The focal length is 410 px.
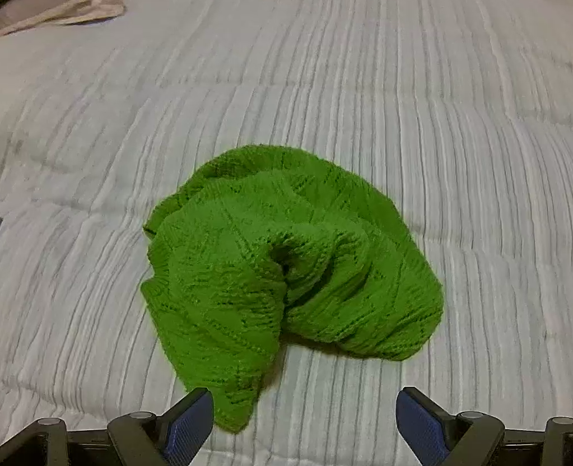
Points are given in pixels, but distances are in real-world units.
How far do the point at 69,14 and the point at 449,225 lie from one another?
0.948 m

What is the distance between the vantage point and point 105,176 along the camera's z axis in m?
0.569

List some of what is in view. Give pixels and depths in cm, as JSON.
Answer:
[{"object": "striped bed", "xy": [358, 86], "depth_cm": 63.7}, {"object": "crumpled green knit sweater", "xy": [291, 265], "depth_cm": 37.0}]

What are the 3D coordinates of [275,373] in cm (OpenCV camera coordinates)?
(-1.1, 13.5, 38.8)

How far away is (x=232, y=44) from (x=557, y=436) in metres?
0.793

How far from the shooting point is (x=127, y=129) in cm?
62.1

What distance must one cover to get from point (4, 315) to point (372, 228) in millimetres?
466

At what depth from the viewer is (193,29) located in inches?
30.83

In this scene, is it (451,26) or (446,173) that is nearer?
(446,173)

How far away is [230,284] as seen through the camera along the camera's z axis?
1.192 ft

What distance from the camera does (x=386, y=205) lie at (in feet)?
1.622

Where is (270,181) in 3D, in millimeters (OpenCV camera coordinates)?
(-19, -59, 477)

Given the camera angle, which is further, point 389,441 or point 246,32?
point 246,32

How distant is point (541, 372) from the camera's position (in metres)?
0.369

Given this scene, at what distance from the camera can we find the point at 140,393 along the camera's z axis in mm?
372

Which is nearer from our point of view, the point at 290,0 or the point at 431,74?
the point at 431,74

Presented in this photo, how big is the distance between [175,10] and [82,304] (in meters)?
0.721

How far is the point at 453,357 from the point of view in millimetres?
386
